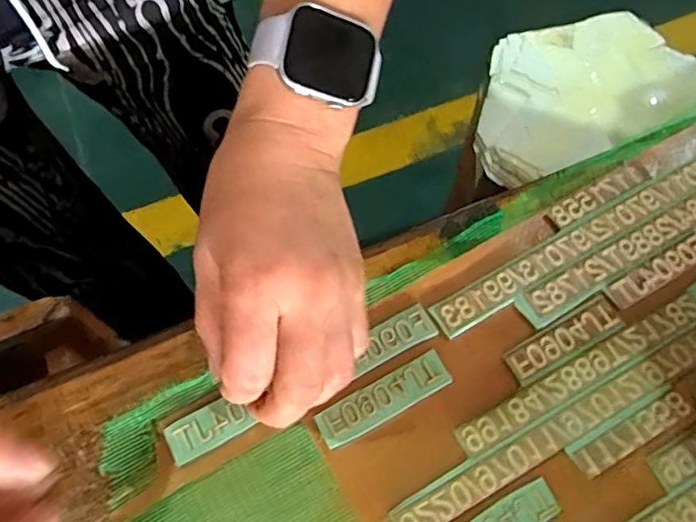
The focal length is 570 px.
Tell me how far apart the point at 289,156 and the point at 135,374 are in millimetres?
152

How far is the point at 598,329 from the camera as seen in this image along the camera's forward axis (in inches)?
12.23

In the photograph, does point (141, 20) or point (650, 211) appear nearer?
point (650, 211)

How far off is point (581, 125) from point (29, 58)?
0.607 m

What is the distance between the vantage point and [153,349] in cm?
31.6

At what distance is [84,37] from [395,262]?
323 mm

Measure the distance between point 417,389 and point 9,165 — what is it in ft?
1.372

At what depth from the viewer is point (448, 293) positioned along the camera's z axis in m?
0.322

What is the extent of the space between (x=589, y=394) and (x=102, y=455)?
0.821ft

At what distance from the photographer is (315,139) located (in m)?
0.255

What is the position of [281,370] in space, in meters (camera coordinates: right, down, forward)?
(-0.027, 0.045, 0.236)

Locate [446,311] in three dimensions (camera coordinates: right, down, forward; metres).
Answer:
(0.055, 0.028, 0.317)

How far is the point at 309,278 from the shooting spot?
23.2cm

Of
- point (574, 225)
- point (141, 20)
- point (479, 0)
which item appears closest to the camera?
point (574, 225)

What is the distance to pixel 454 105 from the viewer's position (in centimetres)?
123.6

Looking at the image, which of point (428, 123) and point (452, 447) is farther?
point (428, 123)

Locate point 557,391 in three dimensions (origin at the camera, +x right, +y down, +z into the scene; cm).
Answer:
(11.1, 6.8, 29.8)

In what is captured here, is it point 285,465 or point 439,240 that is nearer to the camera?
point 285,465

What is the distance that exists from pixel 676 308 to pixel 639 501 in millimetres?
108

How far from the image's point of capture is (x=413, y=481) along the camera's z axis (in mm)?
285

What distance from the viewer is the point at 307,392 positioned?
235 millimetres

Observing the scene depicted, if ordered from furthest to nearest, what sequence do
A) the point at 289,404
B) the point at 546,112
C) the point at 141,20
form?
the point at 546,112
the point at 141,20
the point at 289,404

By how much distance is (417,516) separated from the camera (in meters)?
0.272
